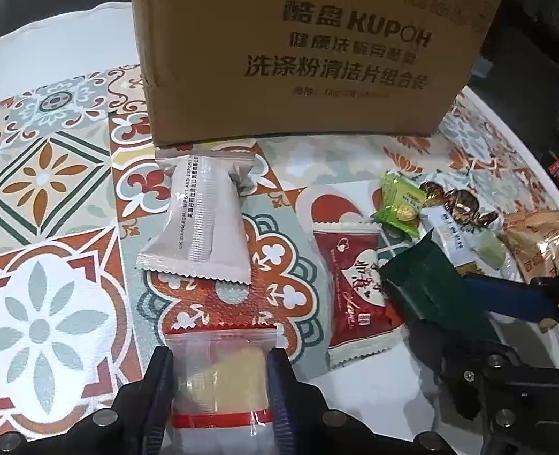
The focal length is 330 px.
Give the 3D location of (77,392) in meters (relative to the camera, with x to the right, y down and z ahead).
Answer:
(-0.078, 0.064, 0.099)

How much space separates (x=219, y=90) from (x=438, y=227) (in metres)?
0.15

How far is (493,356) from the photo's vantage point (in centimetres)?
9.8

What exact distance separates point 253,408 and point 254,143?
0.510 feet

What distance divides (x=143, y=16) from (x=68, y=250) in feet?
0.39

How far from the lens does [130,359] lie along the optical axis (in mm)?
113

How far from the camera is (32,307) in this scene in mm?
114

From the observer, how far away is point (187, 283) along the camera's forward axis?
13.9cm

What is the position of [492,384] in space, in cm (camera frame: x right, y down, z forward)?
(7.7, 4.9, 8.7)

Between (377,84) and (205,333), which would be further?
(377,84)

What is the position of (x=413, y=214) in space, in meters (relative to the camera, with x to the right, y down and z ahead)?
(0.077, -0.009, 0.177)

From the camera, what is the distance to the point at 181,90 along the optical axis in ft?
0.51

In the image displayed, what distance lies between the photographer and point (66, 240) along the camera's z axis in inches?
5.45

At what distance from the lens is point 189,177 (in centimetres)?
14.1

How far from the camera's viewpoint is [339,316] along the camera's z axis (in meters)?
0.13

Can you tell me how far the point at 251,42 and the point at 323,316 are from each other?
13.6 cm

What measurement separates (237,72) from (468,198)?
0.16 meters

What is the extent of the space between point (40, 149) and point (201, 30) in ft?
0.44

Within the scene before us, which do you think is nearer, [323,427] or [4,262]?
[323,427]

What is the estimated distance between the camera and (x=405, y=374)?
0.13 m

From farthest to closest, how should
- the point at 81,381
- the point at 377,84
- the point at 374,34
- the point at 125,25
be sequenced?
the point at 125,25
the point at 377,84
the point at 374,34
the point at 81,381

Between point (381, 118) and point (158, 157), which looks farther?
point (381, 118)

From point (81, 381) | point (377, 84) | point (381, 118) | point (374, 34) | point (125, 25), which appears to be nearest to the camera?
point (81, 381)
